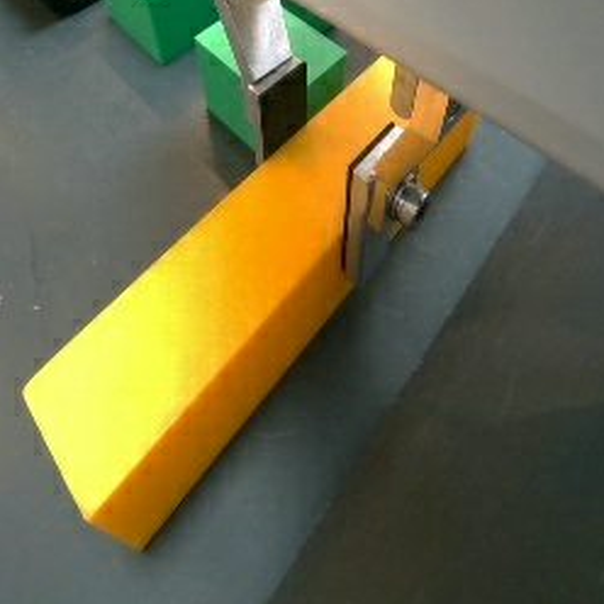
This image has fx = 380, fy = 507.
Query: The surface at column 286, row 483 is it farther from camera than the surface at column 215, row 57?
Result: no
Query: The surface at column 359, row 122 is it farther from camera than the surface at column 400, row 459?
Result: yes
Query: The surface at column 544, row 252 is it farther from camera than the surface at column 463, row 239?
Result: no
